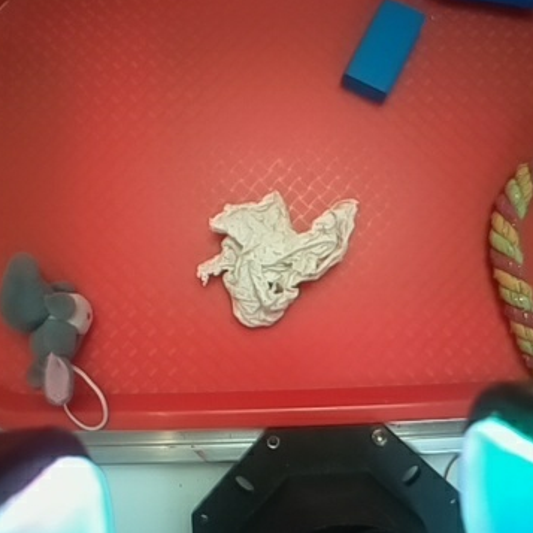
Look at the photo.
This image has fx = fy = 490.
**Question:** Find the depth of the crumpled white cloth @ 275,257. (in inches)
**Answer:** 10.8 in

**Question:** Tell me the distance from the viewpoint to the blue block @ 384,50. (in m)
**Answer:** 0.300 m

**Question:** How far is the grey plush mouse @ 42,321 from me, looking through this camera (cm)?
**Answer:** 27.9 cm

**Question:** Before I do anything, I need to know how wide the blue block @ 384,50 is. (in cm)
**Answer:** 3.0 cm

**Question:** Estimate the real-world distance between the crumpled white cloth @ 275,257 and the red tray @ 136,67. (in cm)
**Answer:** 15.4 cm

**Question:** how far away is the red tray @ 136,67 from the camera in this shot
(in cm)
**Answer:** 30.6 cm

